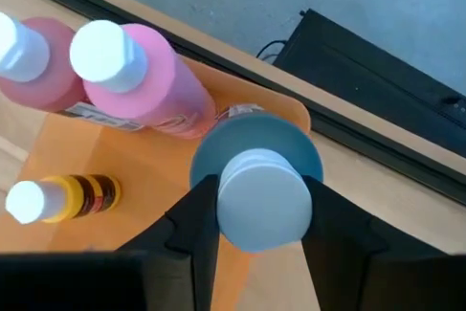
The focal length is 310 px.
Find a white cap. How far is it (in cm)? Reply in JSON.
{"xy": [262, 201], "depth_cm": 8.8}
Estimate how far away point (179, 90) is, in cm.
17.0
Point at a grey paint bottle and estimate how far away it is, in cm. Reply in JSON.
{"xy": [253, 158], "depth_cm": 9.5}
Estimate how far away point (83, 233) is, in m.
0.29
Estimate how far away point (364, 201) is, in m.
0.27
